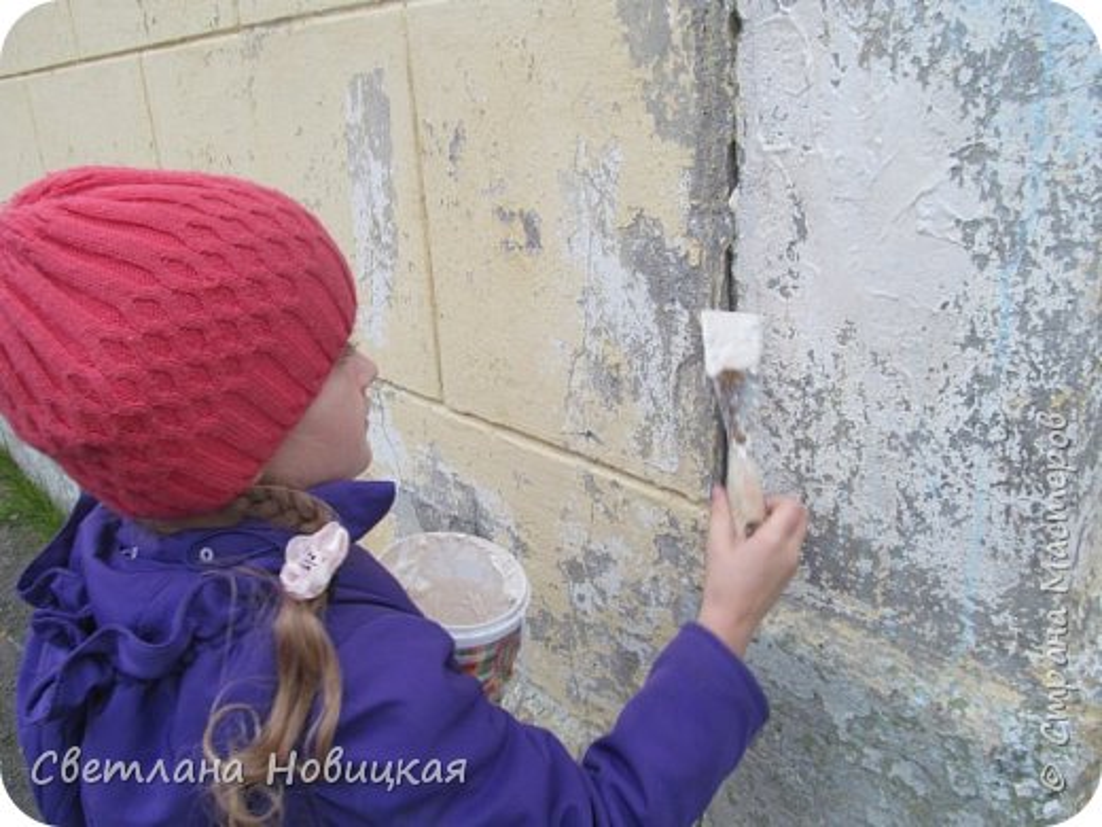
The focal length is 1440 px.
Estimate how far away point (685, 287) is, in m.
1.043
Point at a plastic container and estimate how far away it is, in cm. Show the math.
Pixel: (467, 599)
Endpoints: (420, 535), (513, 662)
Size in the image = √((513 − 420)² + (662 − 535)²) = 157 px
Physical size ≈ 12.4 cm
Distance = focal length × physical size / size in the image = 1440 × 12.4 / 157 = 113.7 cm
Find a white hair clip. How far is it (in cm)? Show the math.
Pixel: (312, 560)
Endpoints: (289, 594), (340, 524)
Size in the image = √((340 − 289)² + (594 − 524)²) = 87 px
Physical size ≈ 5.2 cm
Distance = focal length × physical size / size in the image = 1440 × 5.2 / 87 = 86.1 cm
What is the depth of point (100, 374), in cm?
82.5
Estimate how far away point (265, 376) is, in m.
0.874
